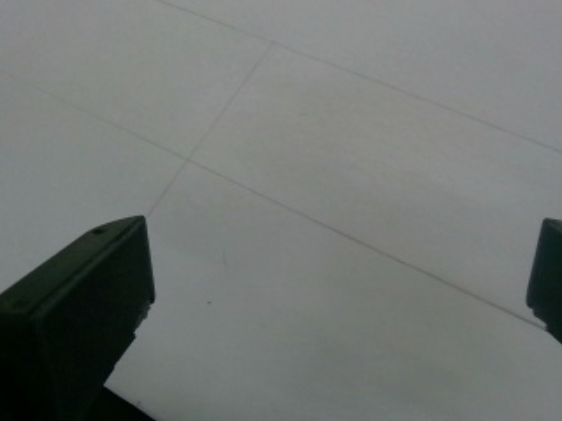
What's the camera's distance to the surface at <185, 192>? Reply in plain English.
It's roughly 0.20 m from the lens.

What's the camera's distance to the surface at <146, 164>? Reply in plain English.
It's roughly 0.21 m from the lens.

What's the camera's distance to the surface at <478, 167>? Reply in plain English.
It's roughly 0.19 m from the lens.

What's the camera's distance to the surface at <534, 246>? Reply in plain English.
It's roughly 0.17 m from the lens.

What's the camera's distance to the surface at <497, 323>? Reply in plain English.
It's roughly 0.16 m from the lens.

